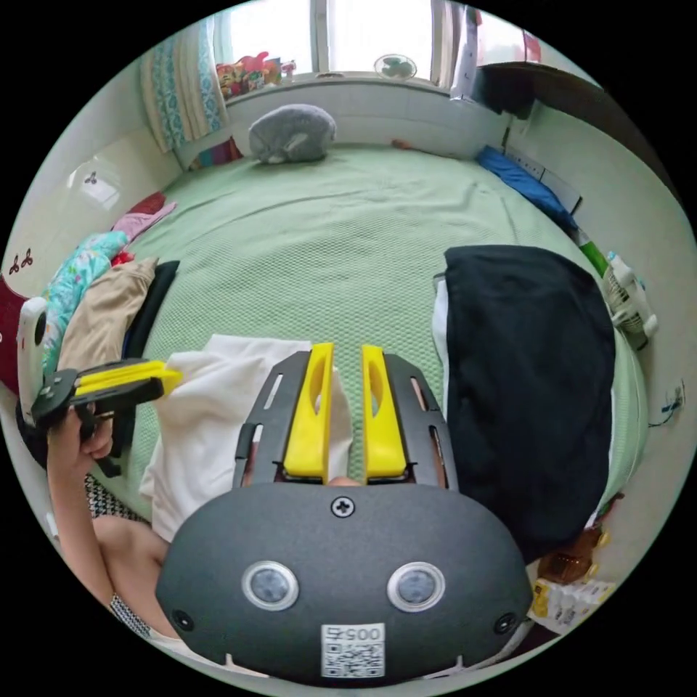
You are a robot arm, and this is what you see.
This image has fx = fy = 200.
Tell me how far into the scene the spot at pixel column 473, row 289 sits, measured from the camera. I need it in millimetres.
215 millimetres
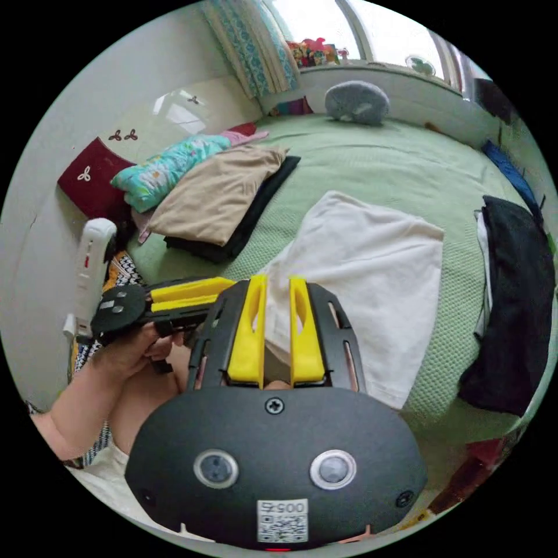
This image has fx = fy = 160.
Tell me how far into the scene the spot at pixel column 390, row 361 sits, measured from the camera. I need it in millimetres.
179 millimetres
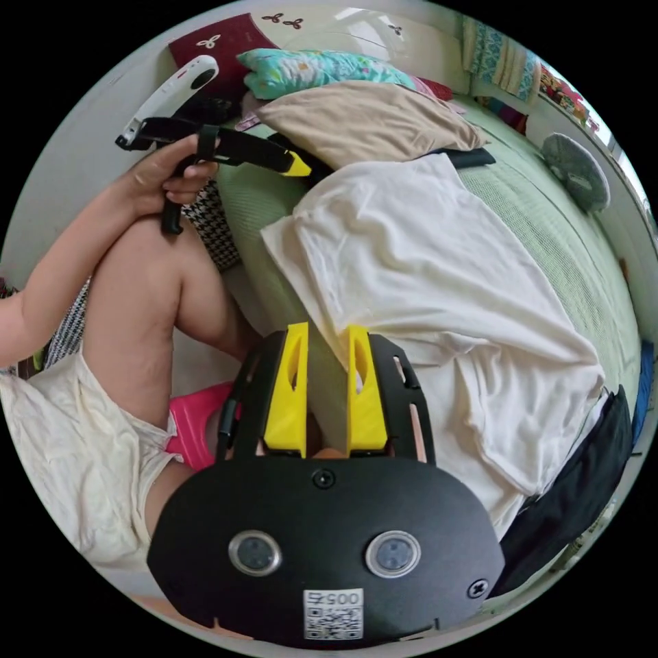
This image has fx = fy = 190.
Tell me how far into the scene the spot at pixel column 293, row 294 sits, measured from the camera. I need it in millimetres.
253 millimetres
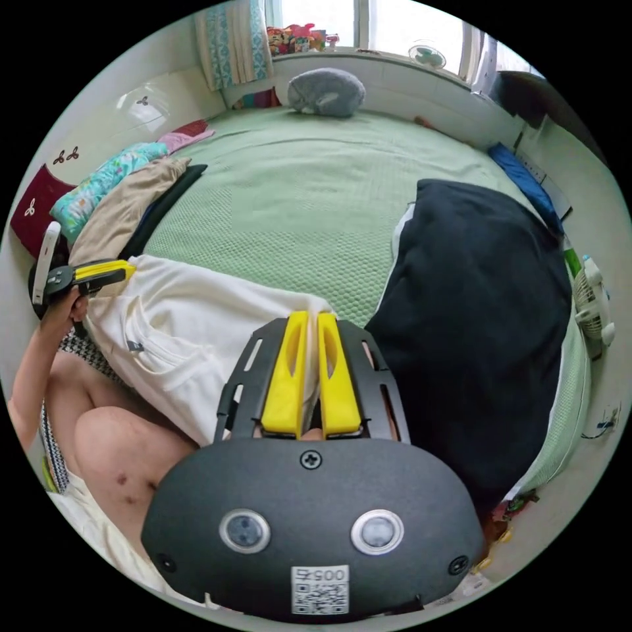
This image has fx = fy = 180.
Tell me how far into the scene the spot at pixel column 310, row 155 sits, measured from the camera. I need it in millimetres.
384 millimetres
